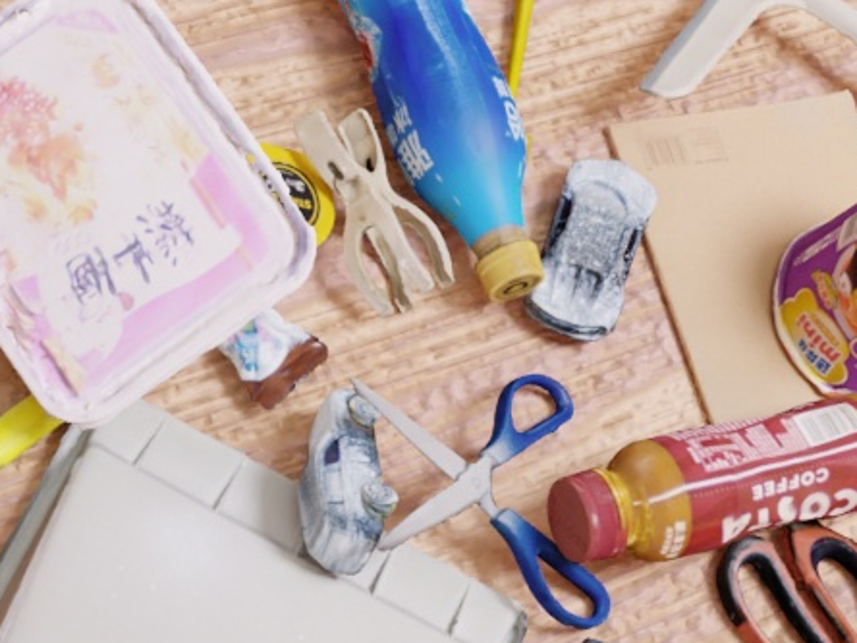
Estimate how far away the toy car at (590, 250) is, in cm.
87.6
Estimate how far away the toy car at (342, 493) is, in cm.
77.5
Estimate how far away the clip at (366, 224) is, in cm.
83.4
